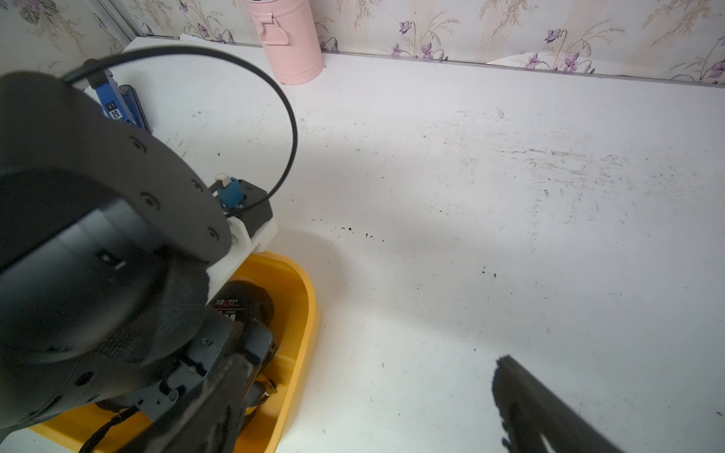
Operator: For this image, determine the depth of pixel 520,256. Round it.
Robot: Approximately 28 cm.
Operator: How far away from the viewer does pixel 603,131 sit? Round it.
Robot: Close to 34 cm.
Operator: Distance of pixel 427,206 from the lens? Round it.
Robot: Maybe 32 cm.
